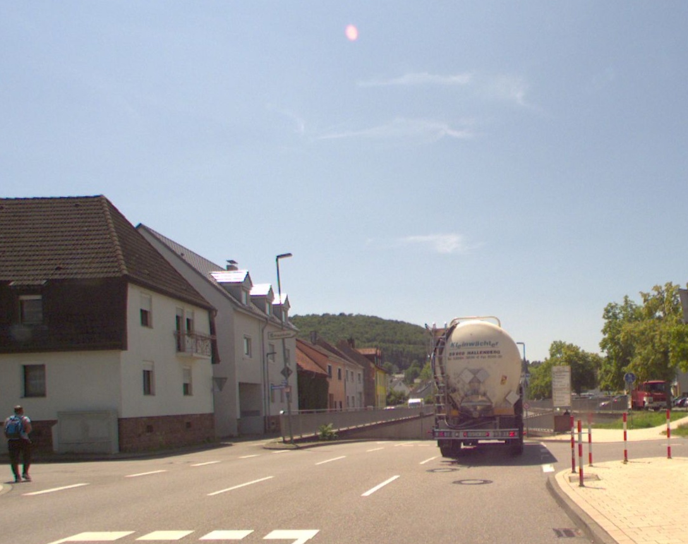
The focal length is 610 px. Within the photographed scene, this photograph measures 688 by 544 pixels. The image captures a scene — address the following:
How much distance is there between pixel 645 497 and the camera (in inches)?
294

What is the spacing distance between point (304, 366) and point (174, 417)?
23744 mm

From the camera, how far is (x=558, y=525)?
267 inches

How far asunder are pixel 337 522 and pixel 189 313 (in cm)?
2582

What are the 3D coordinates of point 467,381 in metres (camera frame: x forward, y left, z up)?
(15.49, -3.22, -2.78)

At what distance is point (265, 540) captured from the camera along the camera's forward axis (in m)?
6.79

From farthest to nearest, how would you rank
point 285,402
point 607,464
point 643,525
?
point 285,402
point 607,464
point 643,525

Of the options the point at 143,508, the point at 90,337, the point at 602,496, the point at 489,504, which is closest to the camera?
the point at 602,496

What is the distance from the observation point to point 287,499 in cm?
999

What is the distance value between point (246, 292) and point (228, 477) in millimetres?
27780

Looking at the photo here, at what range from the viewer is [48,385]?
2582 centimetres

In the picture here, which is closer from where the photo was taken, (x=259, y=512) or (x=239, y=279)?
(x=259, y=512)

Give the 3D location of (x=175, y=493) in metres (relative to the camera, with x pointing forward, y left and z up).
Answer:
(11.40, 3.02, -4.01)

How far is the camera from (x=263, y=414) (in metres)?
41.6

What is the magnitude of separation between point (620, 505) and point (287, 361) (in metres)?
42.8

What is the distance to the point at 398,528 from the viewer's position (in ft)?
23.3

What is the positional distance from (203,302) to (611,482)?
27223 millimetres

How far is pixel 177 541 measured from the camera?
22.8 feet

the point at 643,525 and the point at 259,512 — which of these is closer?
the point at 643,525

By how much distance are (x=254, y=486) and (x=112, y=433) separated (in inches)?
579

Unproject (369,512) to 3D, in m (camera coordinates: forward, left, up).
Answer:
(8.36, -0.36, -3.35)

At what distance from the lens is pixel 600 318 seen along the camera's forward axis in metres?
50.0
